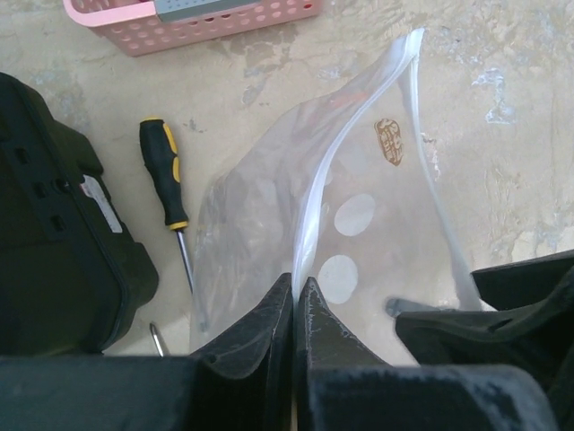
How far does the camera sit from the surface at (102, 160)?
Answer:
About 383mm.
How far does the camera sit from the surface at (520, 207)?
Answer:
About 360mm.
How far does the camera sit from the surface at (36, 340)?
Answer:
About 206mm.
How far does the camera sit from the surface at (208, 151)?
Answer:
About 377mm.
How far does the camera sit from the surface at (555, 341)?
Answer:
About 94mm.
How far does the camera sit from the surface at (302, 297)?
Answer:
About 115mm.
